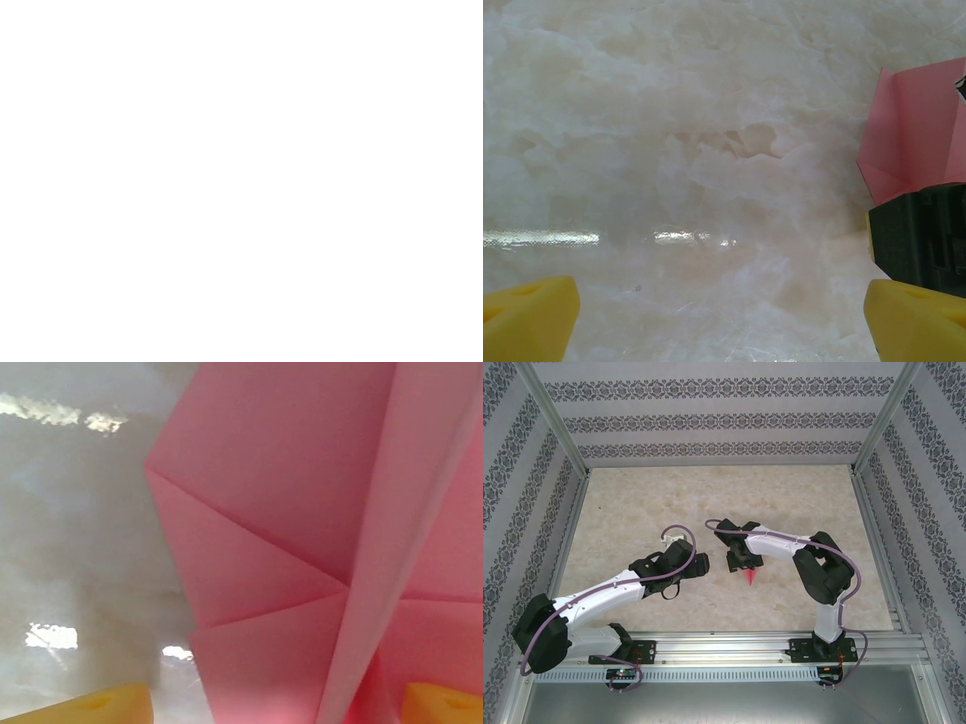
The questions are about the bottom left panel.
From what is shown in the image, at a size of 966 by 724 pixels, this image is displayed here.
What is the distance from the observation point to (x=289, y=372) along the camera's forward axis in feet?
0.26

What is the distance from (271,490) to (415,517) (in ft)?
0.10

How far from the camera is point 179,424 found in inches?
3.20

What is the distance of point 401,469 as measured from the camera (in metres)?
0.08

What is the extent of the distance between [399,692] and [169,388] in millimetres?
84

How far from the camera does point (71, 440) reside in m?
0.08

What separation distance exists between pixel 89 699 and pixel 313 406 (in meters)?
0.07

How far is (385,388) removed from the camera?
80 millimetres

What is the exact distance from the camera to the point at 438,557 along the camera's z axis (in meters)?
0.09

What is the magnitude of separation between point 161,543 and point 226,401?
0.03 metres

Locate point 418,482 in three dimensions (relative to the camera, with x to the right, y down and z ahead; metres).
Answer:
(0.037, -0.013, 0.083)

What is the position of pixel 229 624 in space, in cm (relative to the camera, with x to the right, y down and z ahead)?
(-0.3, 1.9, 9.3)

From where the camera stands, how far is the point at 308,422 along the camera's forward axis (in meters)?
0.08

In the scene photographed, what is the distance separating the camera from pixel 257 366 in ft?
0.26

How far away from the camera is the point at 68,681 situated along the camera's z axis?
3.82 inches

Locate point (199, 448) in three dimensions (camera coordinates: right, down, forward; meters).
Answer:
(-0.008, -0.019, 0.083)

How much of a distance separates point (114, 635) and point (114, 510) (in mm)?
29

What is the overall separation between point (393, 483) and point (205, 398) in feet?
0.14
